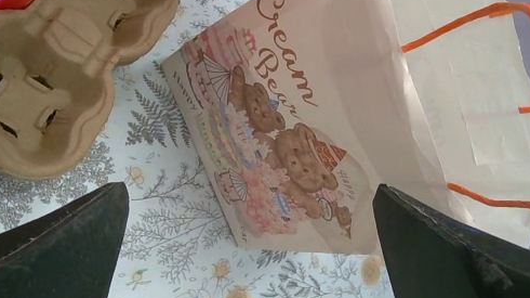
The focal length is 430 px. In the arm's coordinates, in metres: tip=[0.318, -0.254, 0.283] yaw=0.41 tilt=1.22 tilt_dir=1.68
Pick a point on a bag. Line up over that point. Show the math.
Bag: pixel (308, 107)
Where the gripper would land: (54, 223)
Error right in the picture ≈ 0.106 m
Error up in the picture ≈ 0.074 m
Picture right, in the arm's axes = (cos(yaw), sin(yaw)) = (cos(0.41), sin(0.41)) = (0.917, 0.399)
Picture up, in the arm's axes = (-sin(yaw), cos(yaw)) = (-0.399, 0.917)
Move = error right · picture right + error up · picture up = 0.106 · (0.917, 0.399) + 0.074 · (-0.399, 0.917) = (0.068, 0.110) m
Target = tip + move = (0.318, -0.254) + (0.068, 0.110) = (0.386, -0.144) m
Distance to move = √(0.068² + 0.110²) = 0.129 m
Lined up before moving (within 0.02 m)? 0.129 ≥ 0.02, so no
